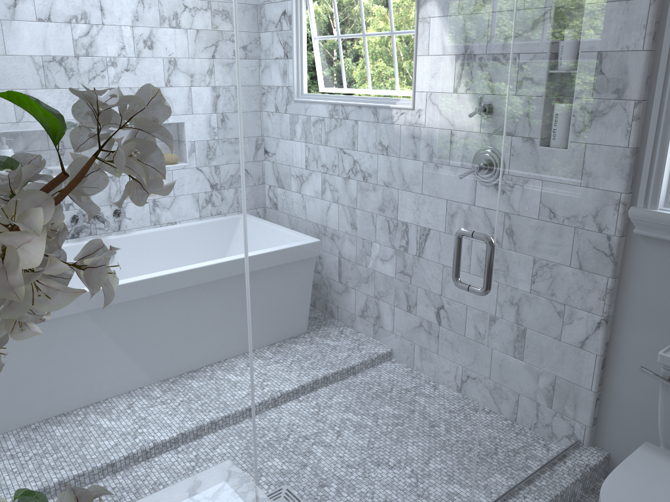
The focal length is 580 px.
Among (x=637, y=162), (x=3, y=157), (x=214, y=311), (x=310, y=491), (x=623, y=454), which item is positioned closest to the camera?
(x=3, y=157)

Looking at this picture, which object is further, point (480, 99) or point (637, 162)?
point (480, 99)

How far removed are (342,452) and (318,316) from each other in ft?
4.65

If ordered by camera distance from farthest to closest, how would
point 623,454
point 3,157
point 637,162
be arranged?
point 623,454 > point 637,162 > point 3,157

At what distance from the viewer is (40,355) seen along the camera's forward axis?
375 centimetres

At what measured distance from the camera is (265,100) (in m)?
5.30

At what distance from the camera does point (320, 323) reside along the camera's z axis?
4317 millimetres

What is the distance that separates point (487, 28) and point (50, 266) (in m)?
4.68

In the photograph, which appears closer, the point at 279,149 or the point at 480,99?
the point at 480,99

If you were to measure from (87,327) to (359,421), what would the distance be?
75.0 inches

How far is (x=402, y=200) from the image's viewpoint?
14.2 feet

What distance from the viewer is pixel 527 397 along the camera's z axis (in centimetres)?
396

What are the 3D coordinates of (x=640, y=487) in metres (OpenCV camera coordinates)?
(0.87, 0.67, 1.65)

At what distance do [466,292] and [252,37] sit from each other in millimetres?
3151

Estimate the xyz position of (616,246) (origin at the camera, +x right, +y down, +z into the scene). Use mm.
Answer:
(1041, -16, 2144)

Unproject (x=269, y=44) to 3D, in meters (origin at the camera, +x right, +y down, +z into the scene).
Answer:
(-0.61, -1.91, 5.34)

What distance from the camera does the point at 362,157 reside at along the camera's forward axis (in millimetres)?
4600

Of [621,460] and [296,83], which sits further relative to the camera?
[296,83]

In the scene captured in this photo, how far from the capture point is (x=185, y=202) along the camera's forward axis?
4.89 meters

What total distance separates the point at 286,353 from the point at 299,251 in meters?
0.78

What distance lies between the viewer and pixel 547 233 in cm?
412

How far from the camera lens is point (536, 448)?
13.0ft

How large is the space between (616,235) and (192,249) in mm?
3426
